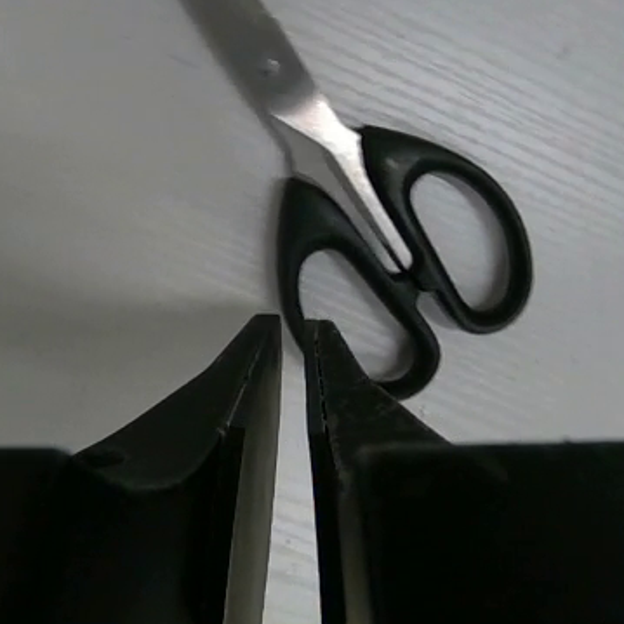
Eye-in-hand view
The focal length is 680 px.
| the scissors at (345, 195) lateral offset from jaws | Right by 1.2 cm |
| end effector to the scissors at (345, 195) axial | 3.3 cm |
